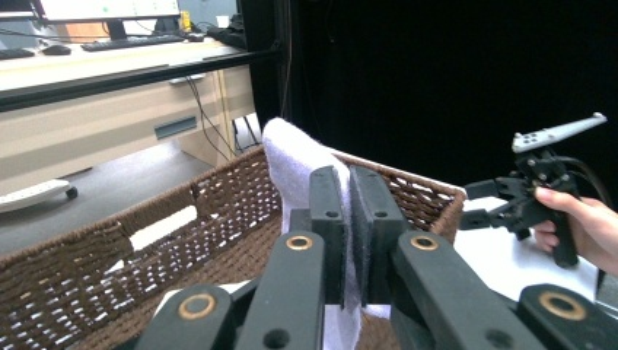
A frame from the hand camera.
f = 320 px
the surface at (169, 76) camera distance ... 121 centimeters
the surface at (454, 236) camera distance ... 31 centimeters
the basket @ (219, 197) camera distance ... 40 centimeters
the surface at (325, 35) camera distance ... 154 centimeters
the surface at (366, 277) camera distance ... 8 centimeters
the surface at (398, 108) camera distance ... 141 centimeters
